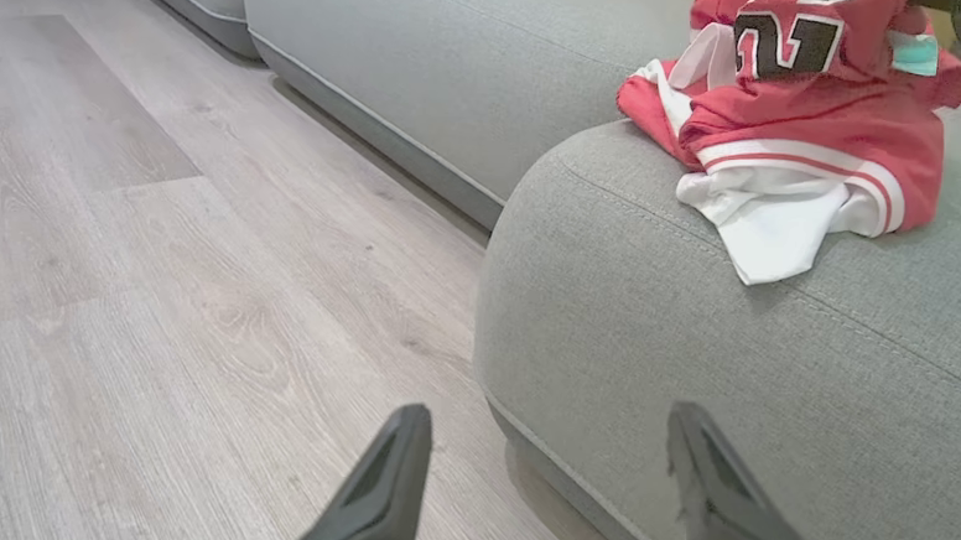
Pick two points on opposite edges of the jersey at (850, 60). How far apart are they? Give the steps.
Actual size ≈ 18.7 cm
Edges: (694, 2), (960, 102)
Size in the image = sqrt((960 - 694)^2 + (102 - 2)^2) = 284 px
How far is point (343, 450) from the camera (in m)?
0.619
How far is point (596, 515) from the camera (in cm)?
50.4
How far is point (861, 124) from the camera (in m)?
0.352
